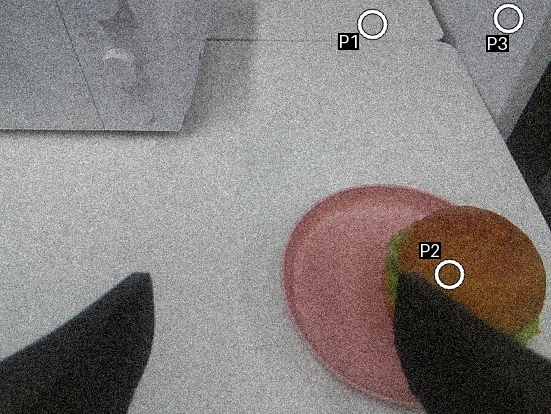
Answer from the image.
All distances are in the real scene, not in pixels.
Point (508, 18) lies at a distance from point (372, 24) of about 23.6 centimeters.
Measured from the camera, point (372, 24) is 73.0 centimeters away.
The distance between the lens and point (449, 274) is 30.6 centimeters.
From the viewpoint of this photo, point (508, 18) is 54.3 centimeters away.
